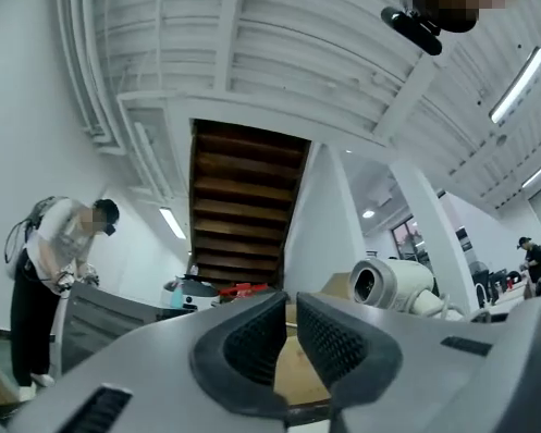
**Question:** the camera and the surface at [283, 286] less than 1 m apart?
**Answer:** no

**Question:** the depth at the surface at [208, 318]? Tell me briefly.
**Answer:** Its depth is about 0.07 m.

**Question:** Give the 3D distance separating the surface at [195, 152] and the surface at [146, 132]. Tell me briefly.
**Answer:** Around 0.61 m.

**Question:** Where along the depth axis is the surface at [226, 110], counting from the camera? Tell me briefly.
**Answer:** Looks like 1.30 m.

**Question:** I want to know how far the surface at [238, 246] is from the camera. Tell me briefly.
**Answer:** 2.25 m, roughly.

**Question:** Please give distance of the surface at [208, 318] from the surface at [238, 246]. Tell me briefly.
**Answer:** approx 2.24 m

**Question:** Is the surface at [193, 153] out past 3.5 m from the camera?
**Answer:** no

